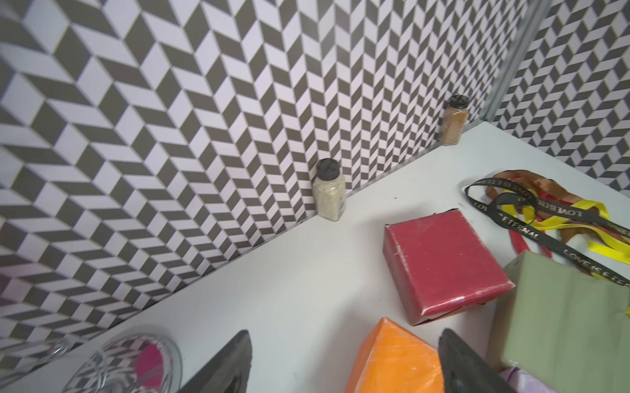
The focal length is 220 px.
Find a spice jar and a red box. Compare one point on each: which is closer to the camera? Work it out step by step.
Spice jar: at (329, 183), depth ≈ 40.3 cm
Red box: at (449, 276), depth ≈ 30.4 cm
Compare the depths: 30.4 < 40.3
Closer: red box
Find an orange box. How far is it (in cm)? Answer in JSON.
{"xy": [397, 363], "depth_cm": 24.5}
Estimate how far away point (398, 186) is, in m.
0.513
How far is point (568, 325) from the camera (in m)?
0.274
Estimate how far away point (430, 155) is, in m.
0.574
